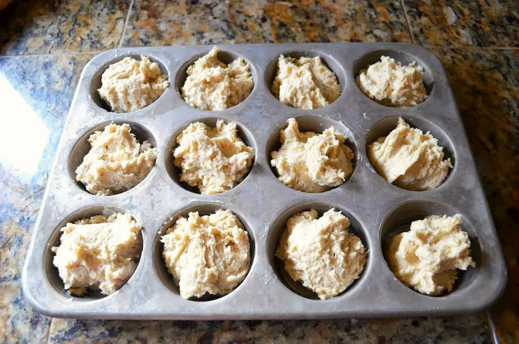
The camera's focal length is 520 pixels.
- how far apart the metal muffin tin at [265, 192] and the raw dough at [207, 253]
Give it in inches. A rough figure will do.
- About 3 in.
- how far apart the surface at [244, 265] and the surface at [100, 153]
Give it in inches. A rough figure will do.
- About 6 in.
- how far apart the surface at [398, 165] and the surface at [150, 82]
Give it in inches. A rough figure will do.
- About 9 in.
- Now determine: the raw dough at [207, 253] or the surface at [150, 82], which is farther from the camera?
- The surface at [150, 82] sits farther back.
